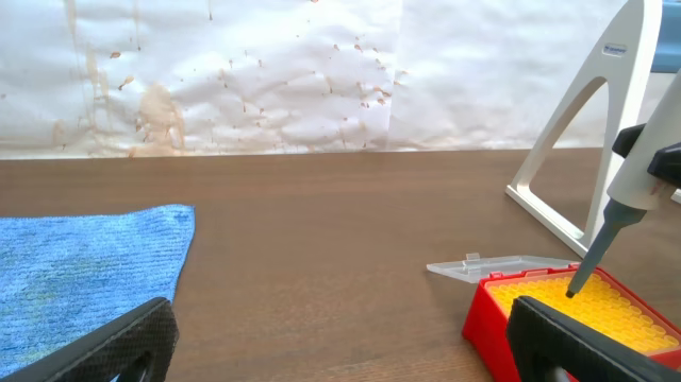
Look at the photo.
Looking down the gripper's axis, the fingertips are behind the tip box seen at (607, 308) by 13.9 centimeters.
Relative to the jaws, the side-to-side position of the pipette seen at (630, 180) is 17.6 centimeters to the right.
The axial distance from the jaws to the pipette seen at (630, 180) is 13.5 centimeters.
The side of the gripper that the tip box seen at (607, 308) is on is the right.
